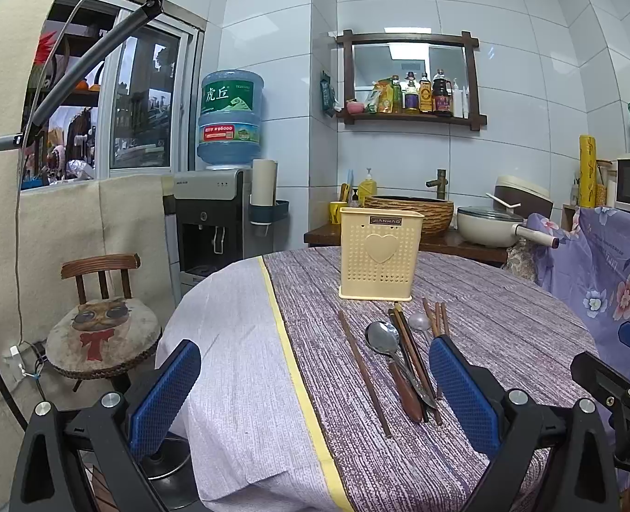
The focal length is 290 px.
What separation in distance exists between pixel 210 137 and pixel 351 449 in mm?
1050

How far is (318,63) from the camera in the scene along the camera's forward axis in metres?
1.06

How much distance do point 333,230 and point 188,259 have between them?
2.027 ft

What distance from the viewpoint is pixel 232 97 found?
2.967 feet

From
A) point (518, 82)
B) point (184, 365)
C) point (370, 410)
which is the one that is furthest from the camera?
point (518, 82)

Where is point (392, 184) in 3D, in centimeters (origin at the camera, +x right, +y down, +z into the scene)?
(39.6, -36.4, 138.5)

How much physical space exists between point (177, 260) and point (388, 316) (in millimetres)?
969

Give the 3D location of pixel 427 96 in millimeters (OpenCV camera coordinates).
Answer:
(540, -767, 1137)

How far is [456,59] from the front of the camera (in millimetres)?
1089

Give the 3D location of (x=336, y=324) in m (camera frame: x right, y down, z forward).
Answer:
(0.031, 0.100, 0.405)

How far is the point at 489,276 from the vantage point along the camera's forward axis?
0.61m

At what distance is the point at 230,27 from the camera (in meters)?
1.05

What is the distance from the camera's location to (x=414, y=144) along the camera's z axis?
4.255ft

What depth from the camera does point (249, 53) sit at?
105.7cm

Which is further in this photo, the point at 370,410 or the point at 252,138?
the point at 252,138

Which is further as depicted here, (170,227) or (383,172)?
(383,172)

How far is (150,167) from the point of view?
963 mm

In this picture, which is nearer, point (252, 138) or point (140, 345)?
point (140, 345)

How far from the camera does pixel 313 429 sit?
213 millimetres

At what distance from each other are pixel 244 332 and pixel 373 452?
0.24m

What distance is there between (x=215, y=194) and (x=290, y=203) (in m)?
0.34

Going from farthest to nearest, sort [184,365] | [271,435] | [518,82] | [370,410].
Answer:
[518,82]
[370,410]
[271,435]
[184,365]

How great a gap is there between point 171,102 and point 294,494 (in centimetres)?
132.3
